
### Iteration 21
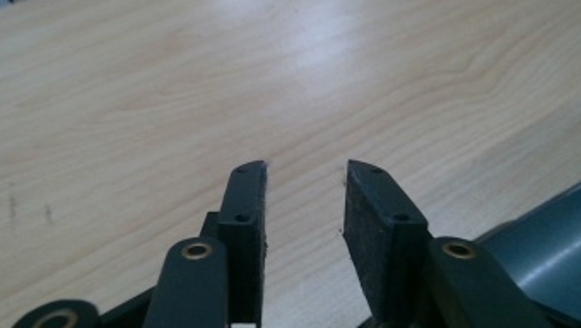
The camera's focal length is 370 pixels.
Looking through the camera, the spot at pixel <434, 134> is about 23.5 centimeters away.
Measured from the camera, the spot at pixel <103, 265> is 19.4 centimeters away.
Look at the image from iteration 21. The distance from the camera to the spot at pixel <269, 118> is 25.2 centimeters.

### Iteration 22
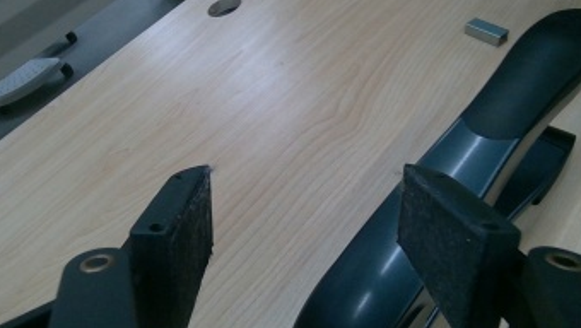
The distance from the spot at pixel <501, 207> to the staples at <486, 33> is 18.2 centimeters.

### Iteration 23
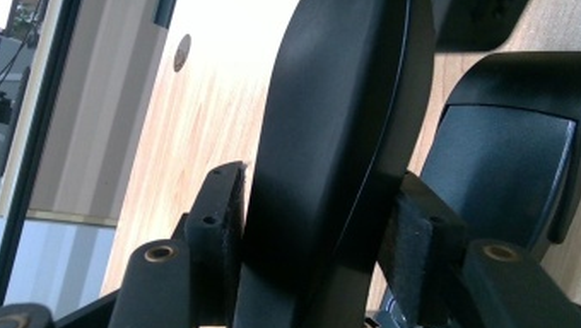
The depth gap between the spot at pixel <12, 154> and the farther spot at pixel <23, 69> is 38.1 centimeters.

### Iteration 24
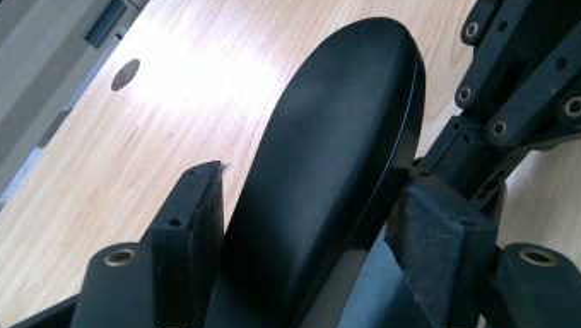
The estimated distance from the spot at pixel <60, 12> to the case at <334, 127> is 151.4 centimeters.
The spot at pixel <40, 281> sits 32.0 centimeters from the camera.

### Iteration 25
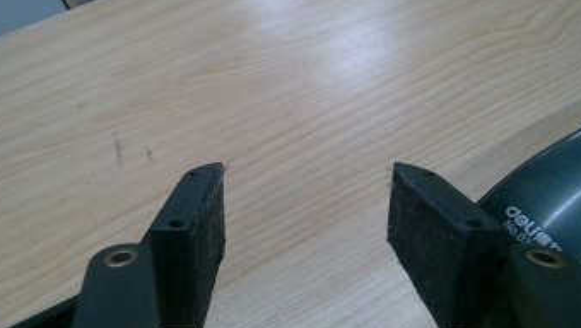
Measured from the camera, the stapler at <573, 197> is 13.6 centimeters away.
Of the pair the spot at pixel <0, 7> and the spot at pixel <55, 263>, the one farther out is the spot at pixel <0, 7>.
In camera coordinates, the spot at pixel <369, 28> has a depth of 31.4 centimeters.
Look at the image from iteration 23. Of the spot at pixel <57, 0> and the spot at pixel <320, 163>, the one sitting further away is the spot at pixel <57, 0>.
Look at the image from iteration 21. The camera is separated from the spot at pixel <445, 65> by 27.2 centimeters.
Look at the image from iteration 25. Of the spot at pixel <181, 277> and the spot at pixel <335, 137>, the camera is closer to the spot at pixel <181, 277>.
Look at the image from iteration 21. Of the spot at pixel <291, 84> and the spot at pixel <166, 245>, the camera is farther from the spot at pixel <291, 84>.
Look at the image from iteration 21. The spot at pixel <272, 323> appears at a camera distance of 17.1 centimeters.
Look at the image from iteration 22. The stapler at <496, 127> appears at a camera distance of 16.9 centimeters.
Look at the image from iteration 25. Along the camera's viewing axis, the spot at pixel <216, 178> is 9.9 centimeters out.
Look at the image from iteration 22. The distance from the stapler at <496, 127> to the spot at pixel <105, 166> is 33.9 centimeters.
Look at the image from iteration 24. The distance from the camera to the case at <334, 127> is 8.4 centimeters.
